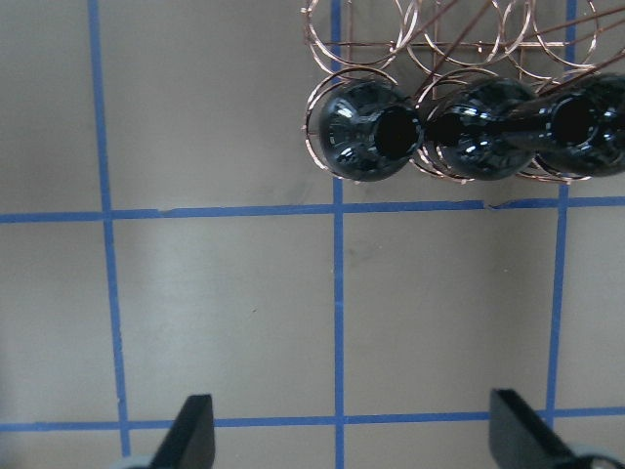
(1) Report the depth value at the spot at pixel column 521, row 421. Answer in centimetres. Number only.
Solution: 12.3
(2) Report the depth value at the spot at pixel column 100, row 115. Answer in centimetres. Number only.
Solution: 45.9
(3) Report the depth value at the spot at pixel column 302, row 306. Answer in centimetres. Number only.
Solution: 48.8
(4) Report the depth value at the spot at pixel column 229, row 343. Answer in centimetres. Number only.
Solution: 49.4
(5) Report the depth value at the spot at pixel column 477, row 314. Answer in centimetres. Number only.
Solution: 48.9
